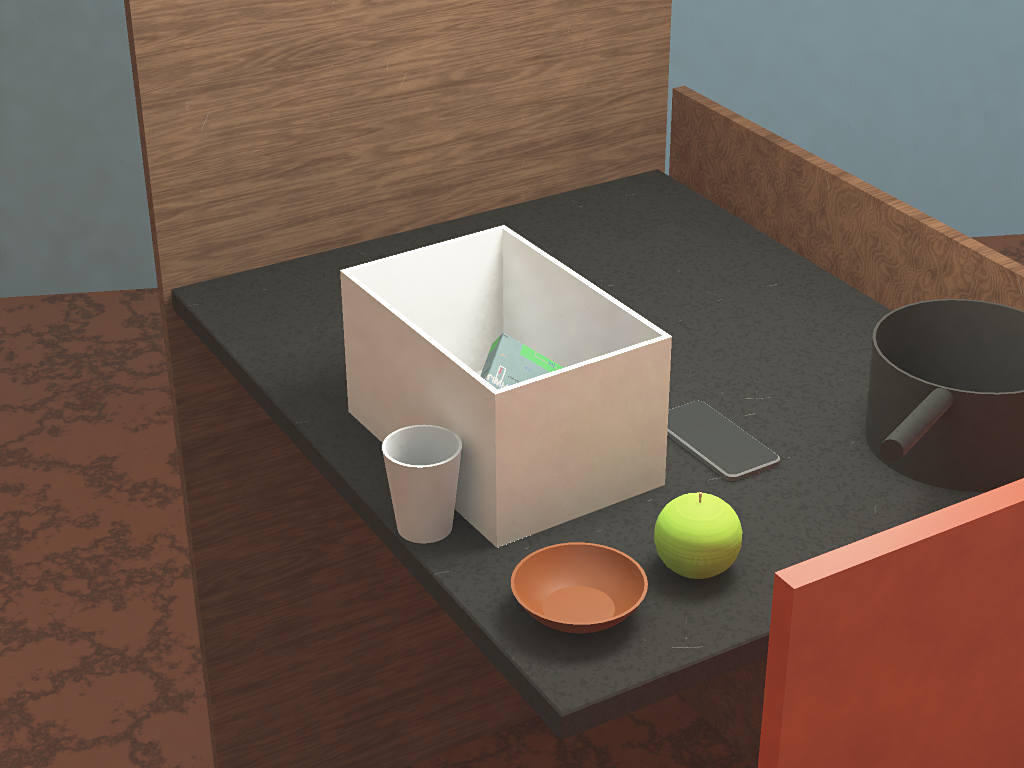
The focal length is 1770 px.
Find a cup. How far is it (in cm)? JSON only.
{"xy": [423, 480], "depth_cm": 165.2}
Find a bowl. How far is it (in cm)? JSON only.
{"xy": [579, 586], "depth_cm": 163.2}
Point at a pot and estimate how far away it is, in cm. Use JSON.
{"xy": [963, 421], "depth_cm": 173.2}
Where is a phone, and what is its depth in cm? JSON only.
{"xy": [718, 442], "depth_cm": 183.9}
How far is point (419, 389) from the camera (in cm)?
174.2
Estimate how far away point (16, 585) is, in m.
3.155
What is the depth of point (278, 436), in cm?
234.4
